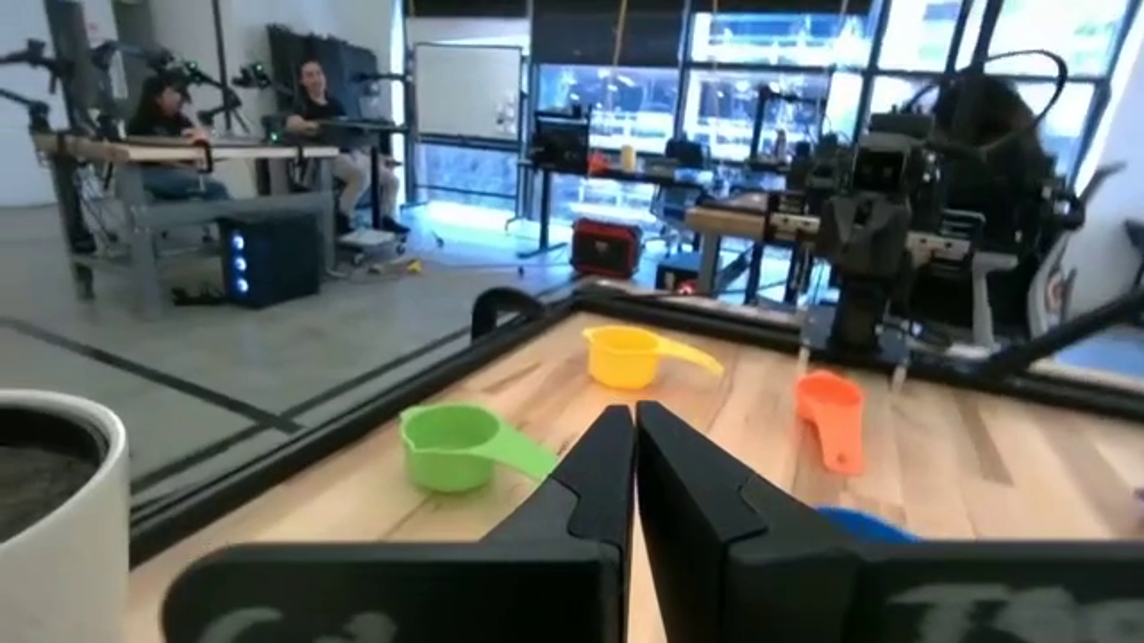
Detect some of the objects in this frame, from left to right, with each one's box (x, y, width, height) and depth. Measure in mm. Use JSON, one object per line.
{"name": "white mug", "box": [0, 389, 130, 254], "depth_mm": 164}
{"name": "wooden workbench", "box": [32, 134, 308, 30], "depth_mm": 2987}
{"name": "wooden workbench", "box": [127, 314, 1017, 329], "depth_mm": 501}
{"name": "black computer tower", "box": [218, 213, 104, 96], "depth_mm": 3463}
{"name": "green measuring cup", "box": [400, 404, 158, 89], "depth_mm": 450}
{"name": "whiteboard", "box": [413, 43, 109, 98], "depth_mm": 5185}
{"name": "red black box", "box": [570, 218, 72, 61], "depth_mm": 4243}
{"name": "yellow measuring cup", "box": [583, 325, 141, 64], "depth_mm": 584}
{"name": "wooden workbench", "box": [685, 191, 84, 48], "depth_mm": 2089}
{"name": "orange measuring scoop", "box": [795, 372, 70, 103], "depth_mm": 564}

